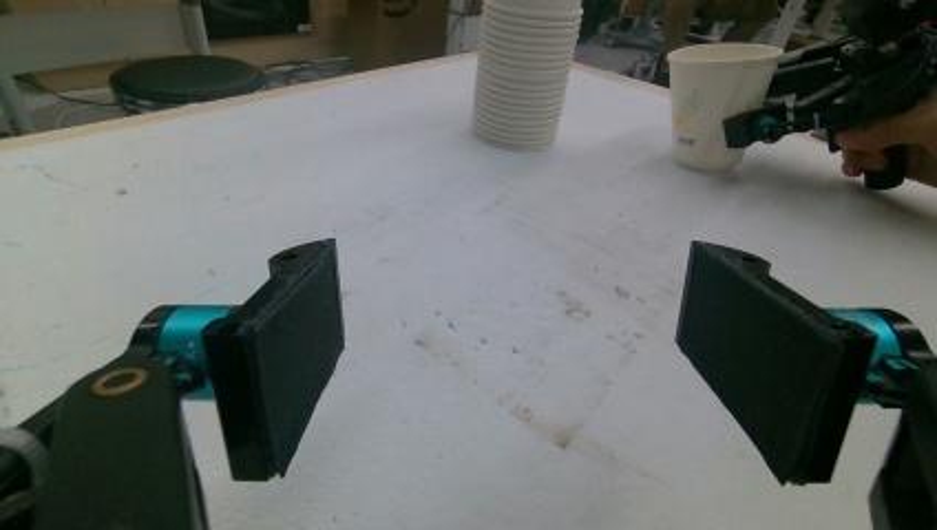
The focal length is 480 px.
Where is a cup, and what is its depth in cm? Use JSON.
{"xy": [721, 71], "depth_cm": 34.1}
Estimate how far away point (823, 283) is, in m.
0.273
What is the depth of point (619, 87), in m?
0.581
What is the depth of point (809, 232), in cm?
32.4
